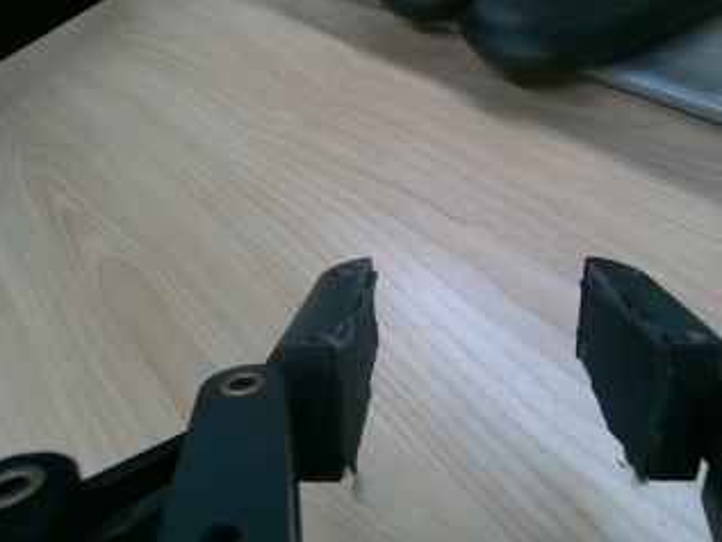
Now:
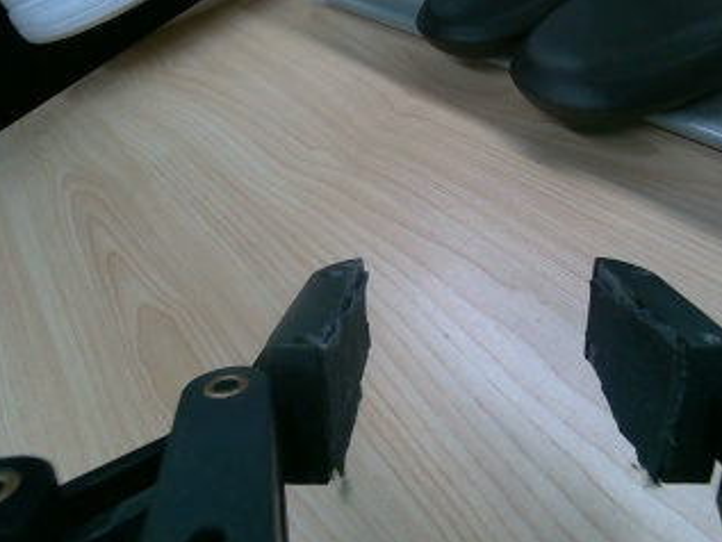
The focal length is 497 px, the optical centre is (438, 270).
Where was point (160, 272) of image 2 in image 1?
[121, 226]
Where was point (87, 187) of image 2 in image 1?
[39, 151]
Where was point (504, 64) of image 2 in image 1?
[454, 28]
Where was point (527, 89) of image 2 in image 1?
[475, 43]
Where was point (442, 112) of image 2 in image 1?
[398, 72]
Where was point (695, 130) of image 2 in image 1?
[627, 81]
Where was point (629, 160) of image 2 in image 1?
[570, 110]
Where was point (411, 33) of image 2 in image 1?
[368, 1]
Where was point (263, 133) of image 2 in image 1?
[221, 95]
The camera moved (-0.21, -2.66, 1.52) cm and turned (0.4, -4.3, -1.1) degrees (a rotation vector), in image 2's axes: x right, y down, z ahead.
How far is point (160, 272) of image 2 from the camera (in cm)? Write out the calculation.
Match in image 1: (121, 226)
Lens distortion: small
With the camera's turn undone = (121, 226) rotated by (-0.4, 4.3, 1.1) degrees = (172, 226)
Disparity in y = 226 − 272 = -46 px
Pixels from centre = 226 − 270 = -44 px
Depth = (focal length × move down − pixels from centre × move ahead) / disparity = (497 × (-2.66) − (-44) × 1.52) / (-46) = (-1322.02 − (-66.88)) / (-46) = -1255.14 / (-46) = 27.3 cm
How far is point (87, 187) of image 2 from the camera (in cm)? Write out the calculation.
Match in image 1: (39, 151)
Lens distortion: small
With the camera's turn undone = (39, 151) rotated by (-0.4, 4.3, 1.1) degrees = (100, 154)
Disparity in y = 154 − 187 = -33 px
Pixels from centre = 154 − 270 = -116 px
Depth = (focal length × move down − pixels from centre × move ahead) / disparity = (497 × (-2.66) − (-116) × 1.52) / (-33) = (-1322.02 − (-176.32)) / (-33) = -1145.7 / (-33) = 34.7 cm
